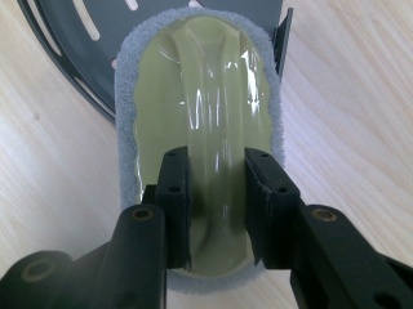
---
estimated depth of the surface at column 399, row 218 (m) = 0.252
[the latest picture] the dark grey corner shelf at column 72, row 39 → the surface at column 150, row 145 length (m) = 0.168
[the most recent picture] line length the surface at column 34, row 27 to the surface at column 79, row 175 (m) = 0.121
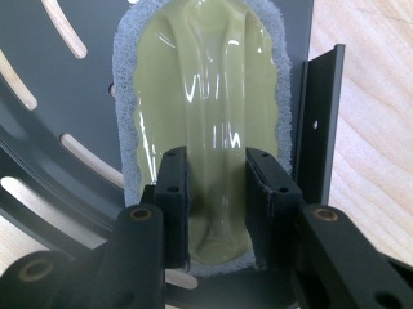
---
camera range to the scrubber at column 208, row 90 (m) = 0.094
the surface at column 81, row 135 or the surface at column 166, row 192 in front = surface at column 166, row 192
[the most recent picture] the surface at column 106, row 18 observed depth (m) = 0.143
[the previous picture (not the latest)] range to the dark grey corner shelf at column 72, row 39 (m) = 0.227
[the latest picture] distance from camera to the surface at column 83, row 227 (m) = 0.161
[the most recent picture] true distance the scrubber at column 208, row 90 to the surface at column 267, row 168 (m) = 0.032
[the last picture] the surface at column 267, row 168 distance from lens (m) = 0.089
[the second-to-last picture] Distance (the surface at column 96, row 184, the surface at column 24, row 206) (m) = 0.070
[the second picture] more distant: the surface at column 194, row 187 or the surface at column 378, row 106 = surface at column 378, row 106
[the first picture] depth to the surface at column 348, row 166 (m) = 0.246
